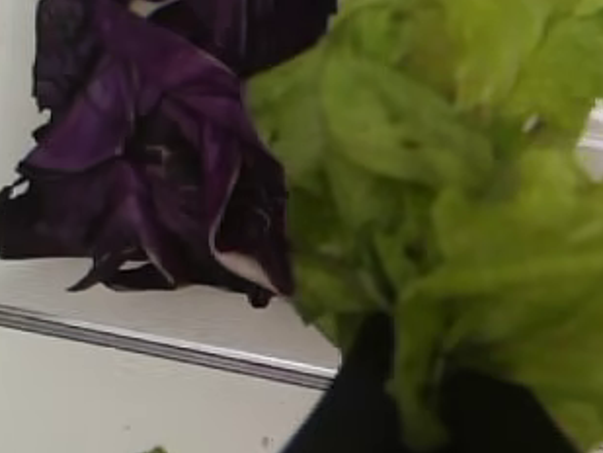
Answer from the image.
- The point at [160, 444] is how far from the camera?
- Roughly 28.7 centimeters.
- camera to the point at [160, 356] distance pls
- Roughly 28.2 centimeters.
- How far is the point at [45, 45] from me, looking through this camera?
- Roughly 24.3 centimeters.
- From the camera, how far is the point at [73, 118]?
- Roughly 24.6 centimeters.
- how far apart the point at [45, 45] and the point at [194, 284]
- Roughly 6.9 centimeters.
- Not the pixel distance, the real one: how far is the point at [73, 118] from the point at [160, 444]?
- Roughly 9.9 centimeters.
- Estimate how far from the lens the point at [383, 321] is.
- Roughly 11.2 centimeters.
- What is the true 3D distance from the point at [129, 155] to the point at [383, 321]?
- Roughly 14.8 centimeters.
